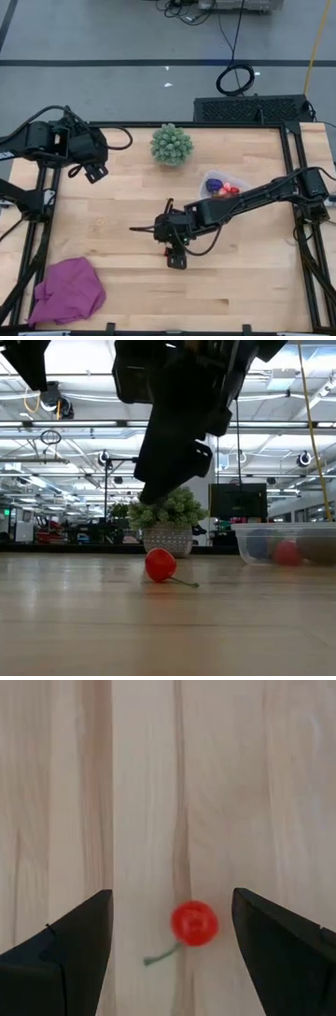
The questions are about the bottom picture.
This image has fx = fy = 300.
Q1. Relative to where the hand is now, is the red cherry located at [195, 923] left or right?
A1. right

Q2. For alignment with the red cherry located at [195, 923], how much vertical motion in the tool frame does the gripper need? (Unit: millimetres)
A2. Roughly 34 millimetres down.

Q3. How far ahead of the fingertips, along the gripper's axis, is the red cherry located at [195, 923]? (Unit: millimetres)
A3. 36 millimetres.

